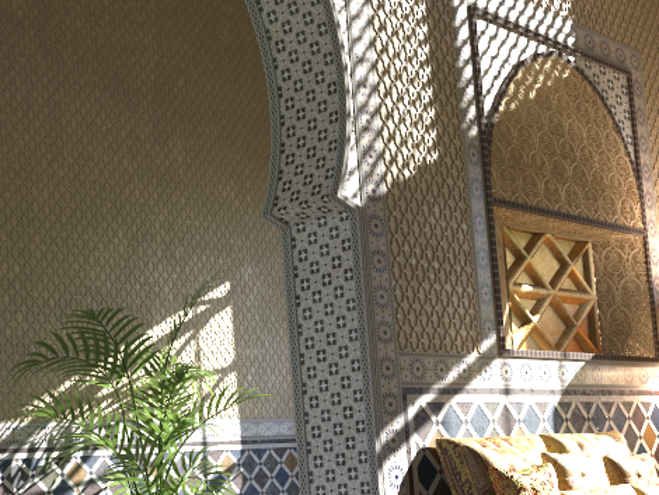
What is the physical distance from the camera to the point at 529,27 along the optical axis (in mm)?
10142

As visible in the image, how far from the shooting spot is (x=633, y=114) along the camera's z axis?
11193 millimetres

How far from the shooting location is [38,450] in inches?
471

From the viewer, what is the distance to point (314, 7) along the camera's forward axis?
8393 mm

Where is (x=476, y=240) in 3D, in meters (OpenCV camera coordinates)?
(1.07, -0.05, 9.06)

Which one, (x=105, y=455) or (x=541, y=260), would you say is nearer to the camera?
(x=541, y=260)

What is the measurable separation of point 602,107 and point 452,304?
3.04m

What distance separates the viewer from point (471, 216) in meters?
9.07

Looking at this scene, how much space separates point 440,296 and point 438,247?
35 cm

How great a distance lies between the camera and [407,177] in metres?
8.60

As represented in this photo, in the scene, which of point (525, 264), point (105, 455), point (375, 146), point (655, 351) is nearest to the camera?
point (375, 146)

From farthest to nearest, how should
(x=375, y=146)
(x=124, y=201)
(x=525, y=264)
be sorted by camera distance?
(x=124, y=201) → (x=525, y=264) → (x=375, y=146)

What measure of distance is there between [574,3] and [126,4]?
532cm

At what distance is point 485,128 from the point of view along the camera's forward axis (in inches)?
369

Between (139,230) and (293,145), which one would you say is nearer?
(293,145)

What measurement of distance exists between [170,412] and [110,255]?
2.49m

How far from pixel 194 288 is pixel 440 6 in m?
5.54

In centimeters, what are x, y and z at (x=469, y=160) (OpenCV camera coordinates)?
(103, -64, 918)

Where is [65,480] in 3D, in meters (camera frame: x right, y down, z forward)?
(-2.56, 2.26, 12.11)

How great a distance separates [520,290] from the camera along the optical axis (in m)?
9.85

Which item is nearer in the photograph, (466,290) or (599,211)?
(466,290)

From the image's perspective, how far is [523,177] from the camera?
967 cm

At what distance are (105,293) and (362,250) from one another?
5493 mm
